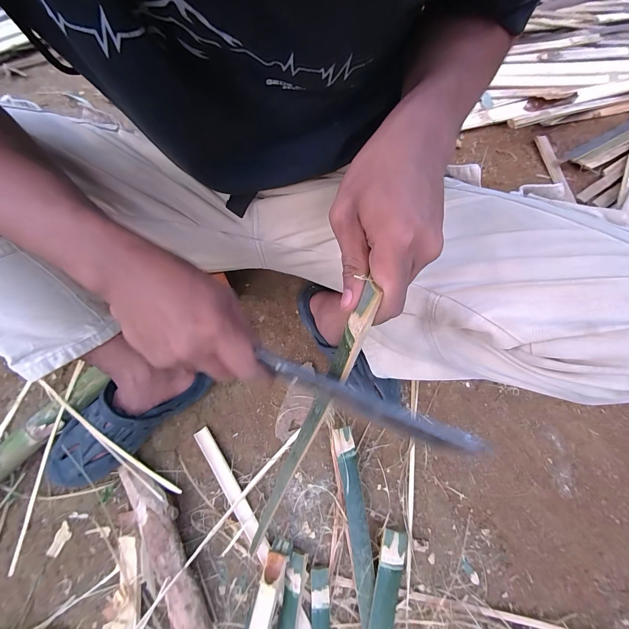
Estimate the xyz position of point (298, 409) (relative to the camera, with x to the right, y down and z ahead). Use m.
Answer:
(-0.029, 0.173, 0.549)

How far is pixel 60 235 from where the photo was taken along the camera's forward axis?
0.701 ft

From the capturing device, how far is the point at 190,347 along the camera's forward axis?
0.21 meters

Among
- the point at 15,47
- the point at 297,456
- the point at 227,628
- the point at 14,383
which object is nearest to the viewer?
the point at 297,456

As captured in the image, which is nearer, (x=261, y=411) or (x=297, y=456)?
(x=297, y=456)

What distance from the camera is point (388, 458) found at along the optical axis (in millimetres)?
525

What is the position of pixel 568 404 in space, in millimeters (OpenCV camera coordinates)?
(482, 171, 576)

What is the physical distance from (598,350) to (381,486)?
40.7 centimetres

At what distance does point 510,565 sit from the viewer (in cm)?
48.3

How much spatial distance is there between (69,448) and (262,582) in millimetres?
349

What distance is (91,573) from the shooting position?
1.569 feet

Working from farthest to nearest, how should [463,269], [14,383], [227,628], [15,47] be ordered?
1. [15,47]
2. [14,383]
3. [227,628]
4. [463,269]

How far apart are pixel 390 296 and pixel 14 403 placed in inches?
27.48

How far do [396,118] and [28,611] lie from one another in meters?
0.80

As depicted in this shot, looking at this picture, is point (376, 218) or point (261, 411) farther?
point (261, 411)

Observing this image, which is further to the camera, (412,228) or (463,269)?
(463,269)

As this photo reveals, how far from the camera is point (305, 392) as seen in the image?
1.791 feet

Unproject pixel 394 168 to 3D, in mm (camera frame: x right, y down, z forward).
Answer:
(48, -89, 184)

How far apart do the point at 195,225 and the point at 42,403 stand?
44.4 centimetres

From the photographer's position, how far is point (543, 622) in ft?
1.52

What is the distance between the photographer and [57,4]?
6.20 inches

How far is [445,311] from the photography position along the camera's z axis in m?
0.28

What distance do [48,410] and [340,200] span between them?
585mm
